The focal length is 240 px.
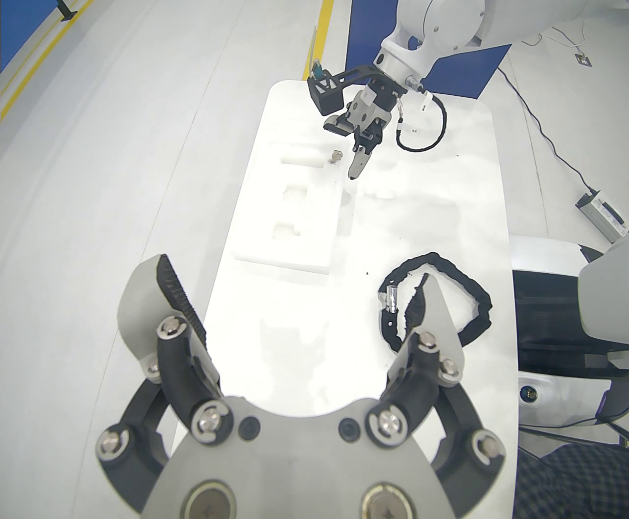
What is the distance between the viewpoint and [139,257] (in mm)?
1178

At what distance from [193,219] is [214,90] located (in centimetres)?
93.5

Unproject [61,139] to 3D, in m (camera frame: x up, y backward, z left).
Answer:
(0.838, -1.449, 1.614)

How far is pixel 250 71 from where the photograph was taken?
1.511m

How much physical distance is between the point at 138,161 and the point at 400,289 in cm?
160.2

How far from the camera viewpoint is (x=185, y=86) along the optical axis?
1.505 m

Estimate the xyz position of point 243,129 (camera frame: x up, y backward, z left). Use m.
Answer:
(0.802, -1.375, 0.344)

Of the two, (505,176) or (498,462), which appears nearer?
(498,462)

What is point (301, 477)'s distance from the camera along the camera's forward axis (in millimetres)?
48

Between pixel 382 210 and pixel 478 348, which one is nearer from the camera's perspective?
pixel 478 348

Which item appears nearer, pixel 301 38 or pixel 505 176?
pixel 505 176

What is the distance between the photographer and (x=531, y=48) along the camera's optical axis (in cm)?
151.2

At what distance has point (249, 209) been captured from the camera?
0.491m

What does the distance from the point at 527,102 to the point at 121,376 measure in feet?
9.114

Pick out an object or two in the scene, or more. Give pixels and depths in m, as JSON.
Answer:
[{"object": "white desk", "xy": [471, 207], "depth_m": 0.506}]

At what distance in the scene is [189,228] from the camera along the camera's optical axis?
1.208 metres

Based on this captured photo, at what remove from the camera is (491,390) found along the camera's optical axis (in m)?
0.397

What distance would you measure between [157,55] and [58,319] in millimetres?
1910
